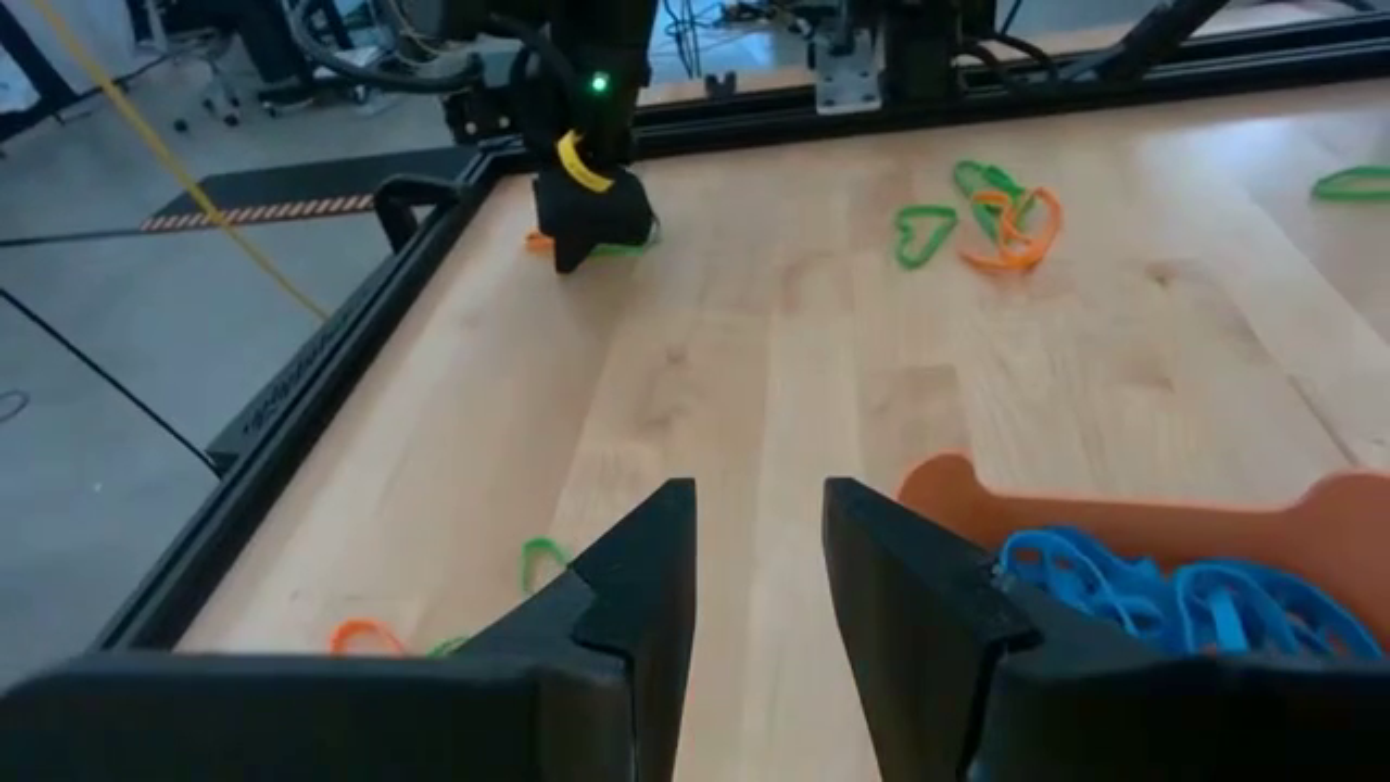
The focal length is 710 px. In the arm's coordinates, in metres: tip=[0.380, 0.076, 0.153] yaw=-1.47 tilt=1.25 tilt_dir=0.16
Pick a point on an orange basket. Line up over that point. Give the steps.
Orange basket: pixel (1319, 539)
Spot straight below the gripper: below the image
Offset right in the image ≈ 0.166 m
Offset up in the image ≈ 0.071 m
Image right, in the arm's axes = (cos(yaw), sin(yaw)) = (cos(-1.47), sin(-1.47)) = (0.101, -0.995)
Image up, in the arm's axes = (-sin(yaw), cos(yaw)) = (0.995, 0.101)
Move = offset right * image right + offset up * image up = 0.166 * (0.101, -0.995) + 0.071 * (0.995, 0.101) = (0.087, -0.158) m
Target = tip + move = (0.380, 0.076) + (0.087, -0.158) = (0.467, -0.082) m
Distance to move = sqrt(0.087^2 + (-0.158)^2) = 0.180 m
Lined up before the move (within 0.02 m)? 0.180 >= 0.02, so no
